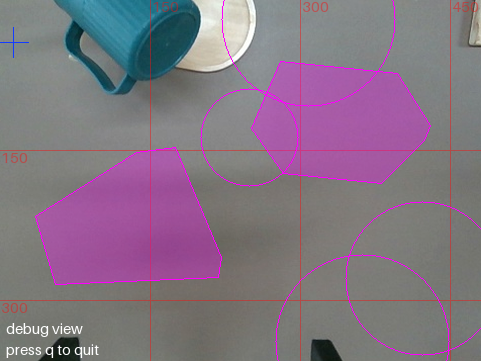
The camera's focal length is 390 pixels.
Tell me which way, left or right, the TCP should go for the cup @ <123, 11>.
left

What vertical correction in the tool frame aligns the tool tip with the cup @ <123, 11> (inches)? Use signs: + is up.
+7.4

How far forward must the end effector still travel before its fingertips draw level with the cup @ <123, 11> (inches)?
5.6

